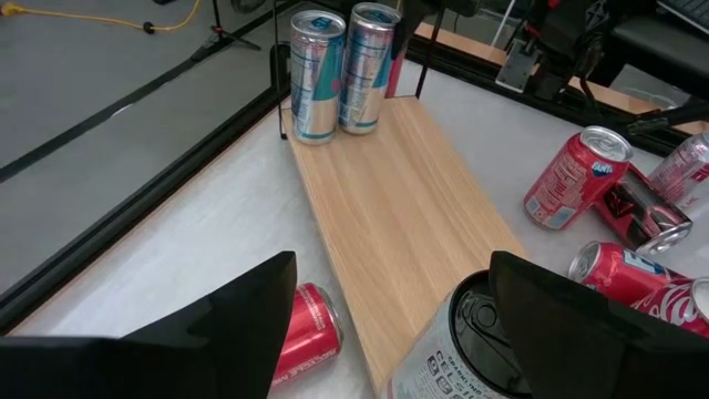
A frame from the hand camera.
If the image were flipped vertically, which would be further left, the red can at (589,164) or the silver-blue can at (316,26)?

The silver-blue can

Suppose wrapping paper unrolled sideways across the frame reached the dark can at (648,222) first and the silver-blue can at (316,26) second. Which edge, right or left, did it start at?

Right

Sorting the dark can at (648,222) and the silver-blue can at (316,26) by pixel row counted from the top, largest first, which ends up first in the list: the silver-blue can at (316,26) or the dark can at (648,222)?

The dark can

